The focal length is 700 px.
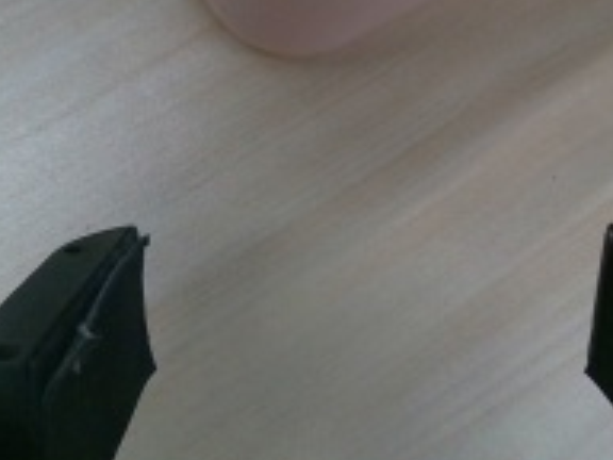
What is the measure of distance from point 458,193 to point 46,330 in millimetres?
117

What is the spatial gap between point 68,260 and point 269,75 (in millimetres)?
83

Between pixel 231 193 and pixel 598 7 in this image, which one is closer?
pixel 231 193

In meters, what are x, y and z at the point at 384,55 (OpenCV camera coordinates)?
(0.019, -0.041, 0.165)

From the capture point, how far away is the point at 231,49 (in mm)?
156

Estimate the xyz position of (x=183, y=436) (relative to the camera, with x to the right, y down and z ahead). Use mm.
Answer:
(-27, 44, 150)

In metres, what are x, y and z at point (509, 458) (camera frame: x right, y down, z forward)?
(0.049, 0.055, 0.168)

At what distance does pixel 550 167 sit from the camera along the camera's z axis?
6.85 inches

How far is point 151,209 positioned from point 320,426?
62mm

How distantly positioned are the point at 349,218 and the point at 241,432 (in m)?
0.054

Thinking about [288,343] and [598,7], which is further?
[598,7]

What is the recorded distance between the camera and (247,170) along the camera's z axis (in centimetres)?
15.6

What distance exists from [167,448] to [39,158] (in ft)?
0.221

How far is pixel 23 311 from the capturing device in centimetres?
7.6

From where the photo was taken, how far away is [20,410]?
0.219ft

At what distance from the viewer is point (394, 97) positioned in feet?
0.541

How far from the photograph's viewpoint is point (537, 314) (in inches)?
6.75

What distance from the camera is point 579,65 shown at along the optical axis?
177 mm

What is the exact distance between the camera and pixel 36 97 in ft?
0.477

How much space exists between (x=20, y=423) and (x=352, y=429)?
0.103 m
